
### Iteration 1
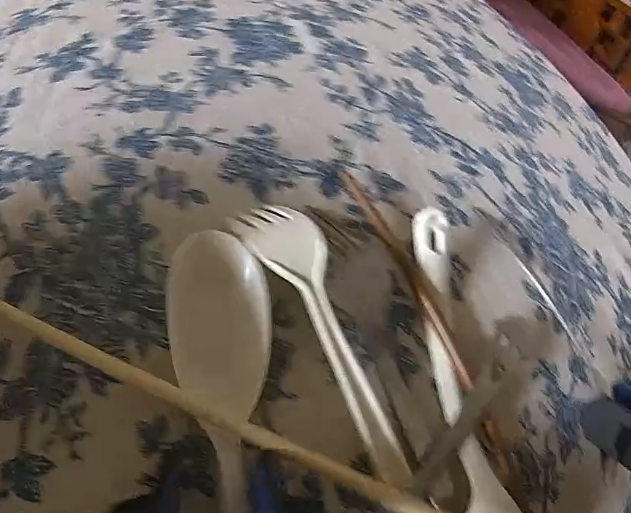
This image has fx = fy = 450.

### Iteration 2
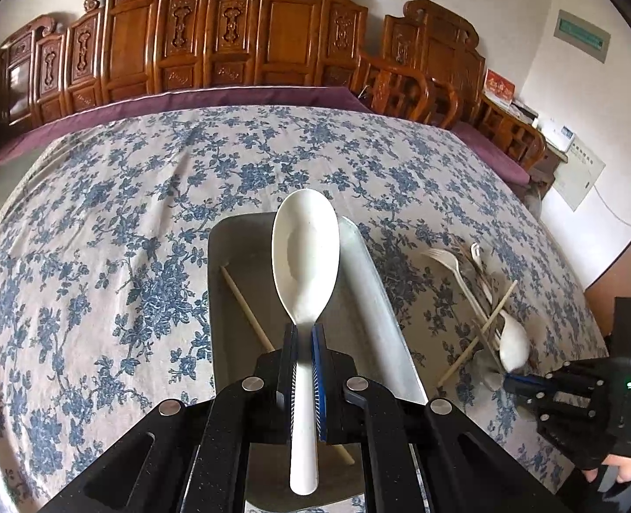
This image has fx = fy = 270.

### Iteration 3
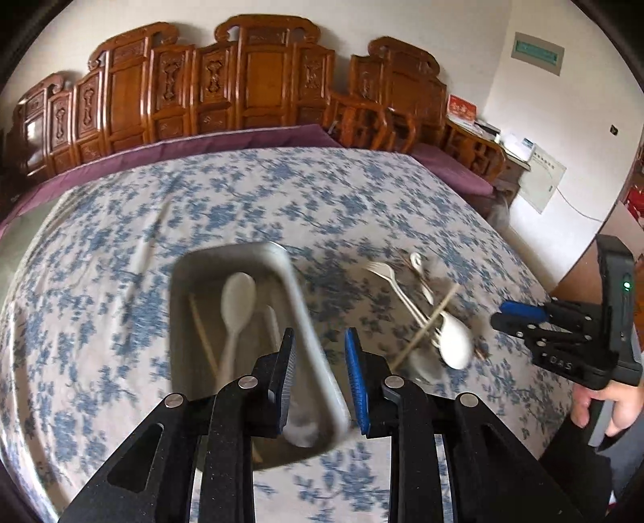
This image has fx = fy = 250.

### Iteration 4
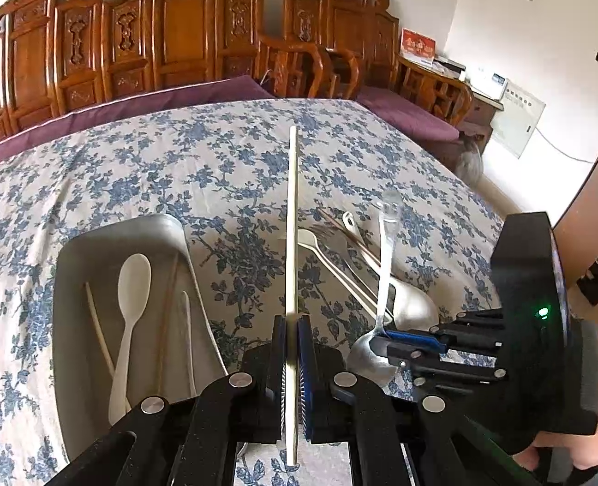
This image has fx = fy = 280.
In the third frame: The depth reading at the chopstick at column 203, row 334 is 0.229 m.
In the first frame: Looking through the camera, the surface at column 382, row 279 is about 0.174 m away.
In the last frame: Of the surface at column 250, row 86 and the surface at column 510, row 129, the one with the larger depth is the surface at column 510, row 129.
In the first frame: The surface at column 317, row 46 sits 0.274 m from the camera.
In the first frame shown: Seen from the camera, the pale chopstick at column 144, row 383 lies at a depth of 0.127 m.
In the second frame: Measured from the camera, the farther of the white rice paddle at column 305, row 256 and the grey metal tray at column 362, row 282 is the grey metal tray.
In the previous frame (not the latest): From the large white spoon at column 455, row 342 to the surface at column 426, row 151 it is 1.220 m.
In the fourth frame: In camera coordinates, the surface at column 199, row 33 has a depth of 0.901 m.
